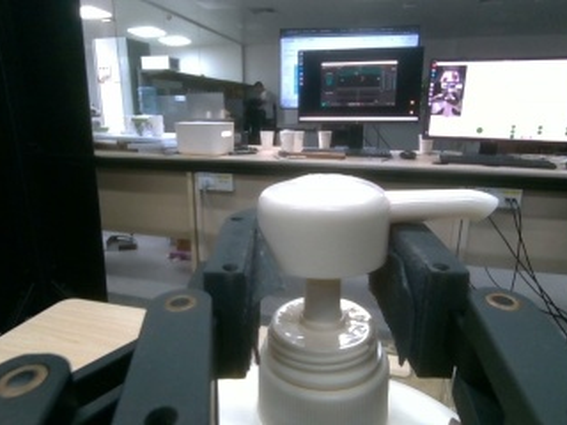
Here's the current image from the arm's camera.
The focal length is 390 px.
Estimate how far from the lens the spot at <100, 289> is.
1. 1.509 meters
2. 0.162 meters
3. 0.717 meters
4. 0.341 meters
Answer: 1
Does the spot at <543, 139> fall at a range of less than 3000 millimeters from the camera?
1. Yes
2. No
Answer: 1
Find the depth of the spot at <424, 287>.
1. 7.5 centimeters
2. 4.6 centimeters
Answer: 1
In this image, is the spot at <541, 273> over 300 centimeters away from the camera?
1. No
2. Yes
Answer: 1
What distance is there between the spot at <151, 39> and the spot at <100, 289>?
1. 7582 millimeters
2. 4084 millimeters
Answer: 2
